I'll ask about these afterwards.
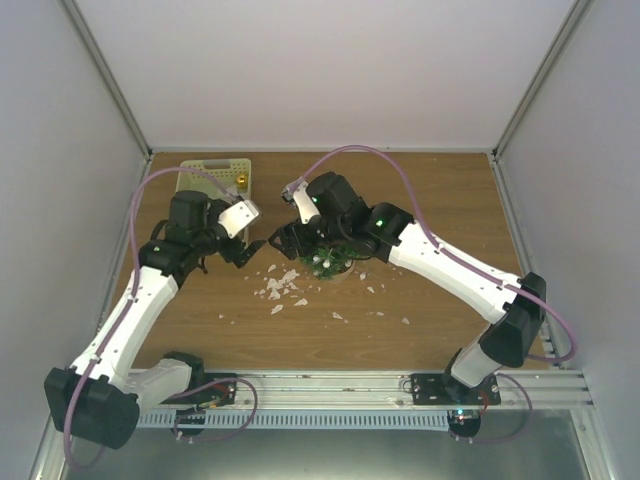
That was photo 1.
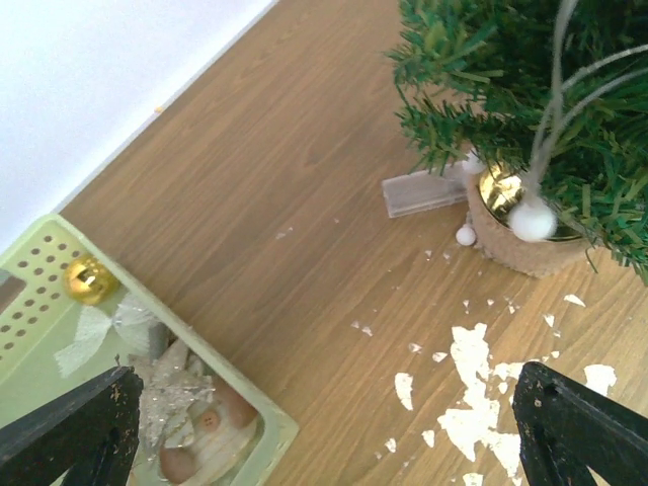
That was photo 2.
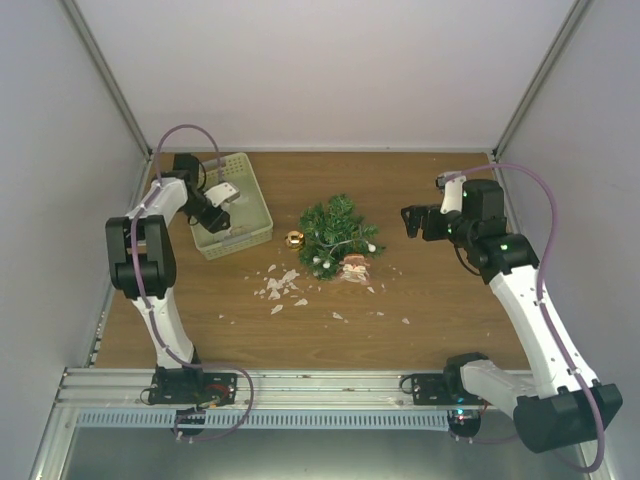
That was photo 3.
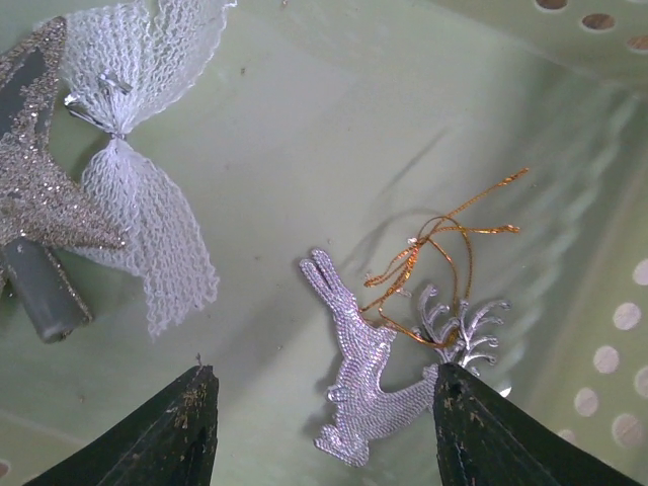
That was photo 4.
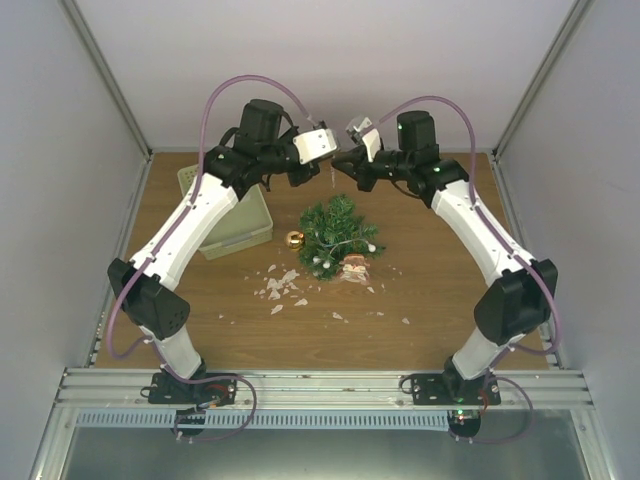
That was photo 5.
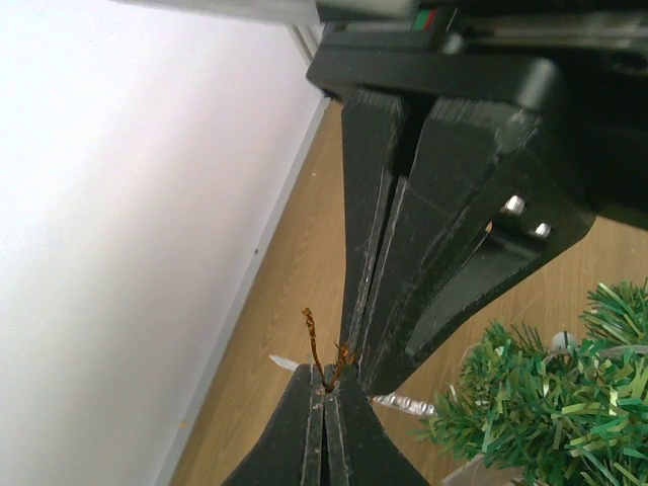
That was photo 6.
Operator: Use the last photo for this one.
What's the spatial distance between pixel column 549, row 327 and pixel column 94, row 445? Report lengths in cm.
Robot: 50.5
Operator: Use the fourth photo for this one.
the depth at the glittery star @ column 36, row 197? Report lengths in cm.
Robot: 12.1
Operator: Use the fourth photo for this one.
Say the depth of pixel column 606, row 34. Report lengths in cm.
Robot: 11.3
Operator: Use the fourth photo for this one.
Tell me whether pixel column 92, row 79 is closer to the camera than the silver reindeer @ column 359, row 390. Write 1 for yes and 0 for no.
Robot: 1
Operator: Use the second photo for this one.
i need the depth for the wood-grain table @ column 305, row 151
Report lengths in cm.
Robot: 41.9
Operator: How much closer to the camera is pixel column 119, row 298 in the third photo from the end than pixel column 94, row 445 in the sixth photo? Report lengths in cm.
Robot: 30.2
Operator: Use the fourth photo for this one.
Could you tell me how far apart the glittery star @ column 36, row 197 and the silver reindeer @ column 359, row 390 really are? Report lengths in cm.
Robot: 12.3
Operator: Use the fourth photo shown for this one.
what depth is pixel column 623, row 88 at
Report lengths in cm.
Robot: 13.3
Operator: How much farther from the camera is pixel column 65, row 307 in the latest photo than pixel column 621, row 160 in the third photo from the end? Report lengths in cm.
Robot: 26.4
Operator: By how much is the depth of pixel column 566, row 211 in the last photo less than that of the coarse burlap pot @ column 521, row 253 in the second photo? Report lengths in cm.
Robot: 17.5
